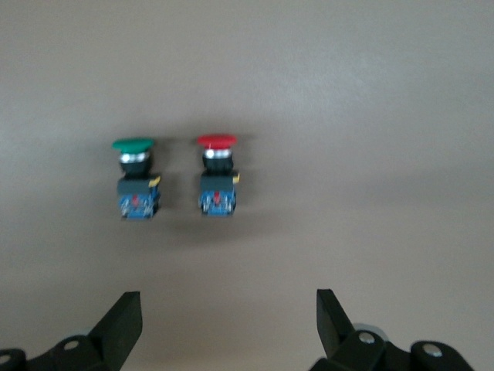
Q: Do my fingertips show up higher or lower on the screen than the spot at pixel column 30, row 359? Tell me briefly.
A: In the camera image, the fingertips appear higher than the spot at pixel column 30, row 359.
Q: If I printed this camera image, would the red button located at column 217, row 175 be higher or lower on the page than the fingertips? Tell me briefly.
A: In the camera image, the red button located at column 217, row 175 appears higher than the fingertips.
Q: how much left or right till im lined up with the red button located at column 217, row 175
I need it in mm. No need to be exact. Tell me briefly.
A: About 19 mm to the left, I think.
